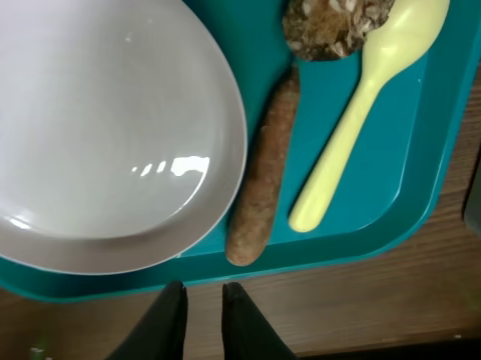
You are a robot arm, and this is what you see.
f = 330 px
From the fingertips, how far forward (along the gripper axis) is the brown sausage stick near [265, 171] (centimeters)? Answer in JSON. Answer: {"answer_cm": 9.0}
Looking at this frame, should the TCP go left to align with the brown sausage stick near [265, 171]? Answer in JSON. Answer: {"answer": false}
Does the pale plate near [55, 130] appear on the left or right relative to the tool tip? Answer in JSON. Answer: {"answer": "left"}
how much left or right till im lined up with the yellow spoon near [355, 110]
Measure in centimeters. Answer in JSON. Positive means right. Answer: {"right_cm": 8.1}
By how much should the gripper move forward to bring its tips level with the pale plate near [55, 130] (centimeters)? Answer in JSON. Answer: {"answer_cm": 10.0}
